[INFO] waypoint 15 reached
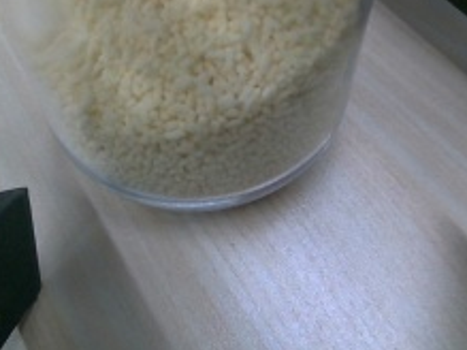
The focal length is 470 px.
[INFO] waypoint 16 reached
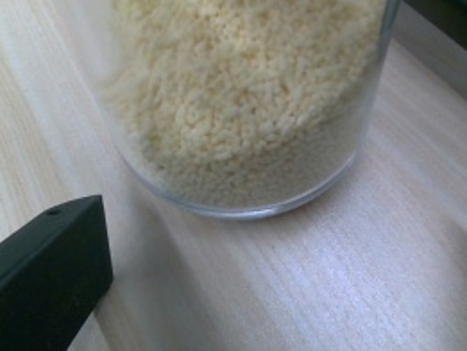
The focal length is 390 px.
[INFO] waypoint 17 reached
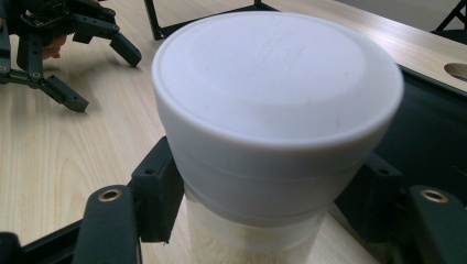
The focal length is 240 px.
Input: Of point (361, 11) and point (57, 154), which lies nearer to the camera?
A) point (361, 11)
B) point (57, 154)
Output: B
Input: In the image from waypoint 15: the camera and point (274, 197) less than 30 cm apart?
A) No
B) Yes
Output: B
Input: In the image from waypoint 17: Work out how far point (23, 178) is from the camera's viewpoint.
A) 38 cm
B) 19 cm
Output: B
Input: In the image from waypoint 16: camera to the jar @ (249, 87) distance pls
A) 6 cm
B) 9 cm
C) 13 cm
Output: B
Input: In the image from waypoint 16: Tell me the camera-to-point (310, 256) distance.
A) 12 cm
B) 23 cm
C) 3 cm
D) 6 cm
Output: A
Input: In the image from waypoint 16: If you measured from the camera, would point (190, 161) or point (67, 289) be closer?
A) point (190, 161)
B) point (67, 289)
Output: B
